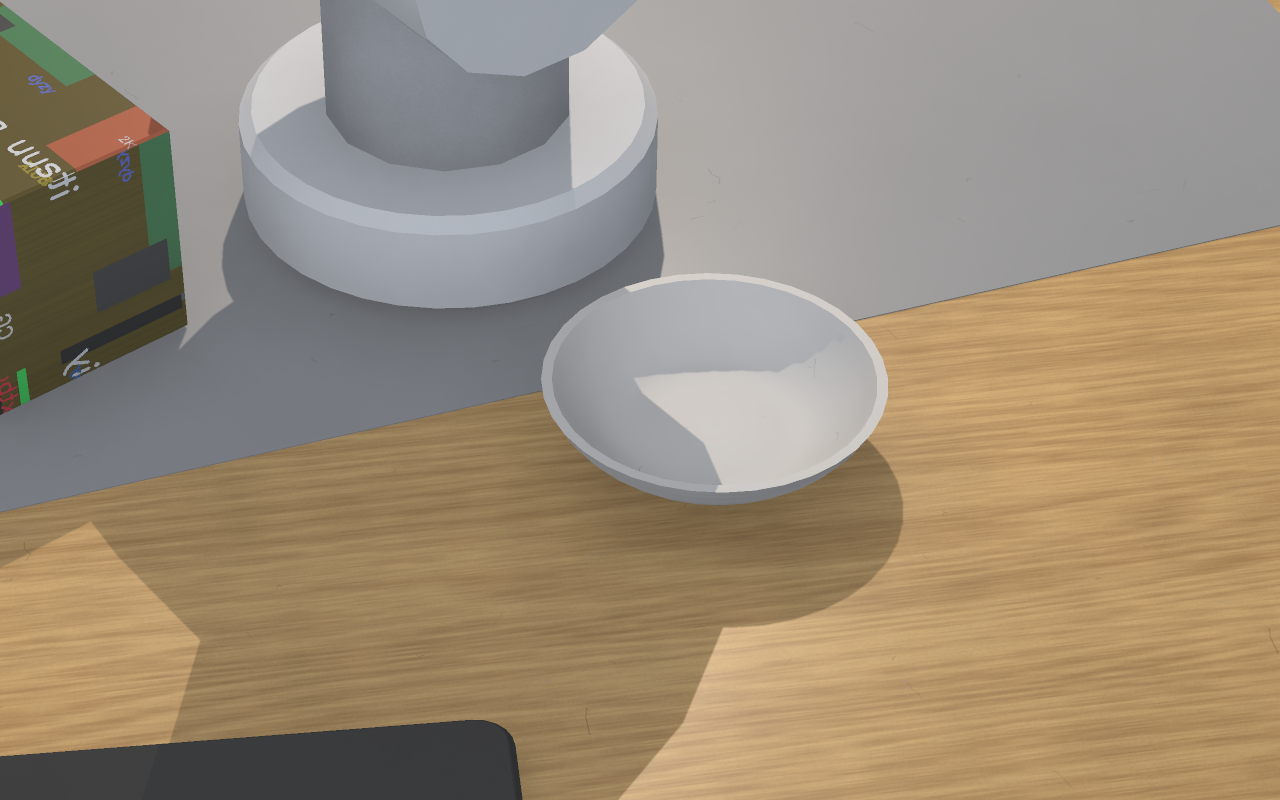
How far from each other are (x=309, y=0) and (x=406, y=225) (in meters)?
0.180

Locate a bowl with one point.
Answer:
(714, 387)

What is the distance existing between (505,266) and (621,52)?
9.6 cm

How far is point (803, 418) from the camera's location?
909mm

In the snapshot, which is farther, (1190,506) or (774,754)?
(1190,506)

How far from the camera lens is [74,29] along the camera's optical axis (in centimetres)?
106.7

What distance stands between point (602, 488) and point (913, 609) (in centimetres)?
9.6

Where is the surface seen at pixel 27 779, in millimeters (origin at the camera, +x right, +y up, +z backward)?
(-152, -94, -791)

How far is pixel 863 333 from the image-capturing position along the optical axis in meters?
0.911

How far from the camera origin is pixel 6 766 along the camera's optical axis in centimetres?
79.4

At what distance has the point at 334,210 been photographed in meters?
0.936

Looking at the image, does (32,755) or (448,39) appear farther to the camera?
(448,39)

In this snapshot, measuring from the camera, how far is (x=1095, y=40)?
107.2 centimetres

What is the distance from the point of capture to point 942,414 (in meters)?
0.919

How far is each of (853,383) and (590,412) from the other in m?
0.075

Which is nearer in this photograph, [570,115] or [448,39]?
[448,39]

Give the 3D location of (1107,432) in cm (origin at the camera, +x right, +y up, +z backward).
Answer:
(13.4, -0.9, -91.4)

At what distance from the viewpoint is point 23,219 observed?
879mm
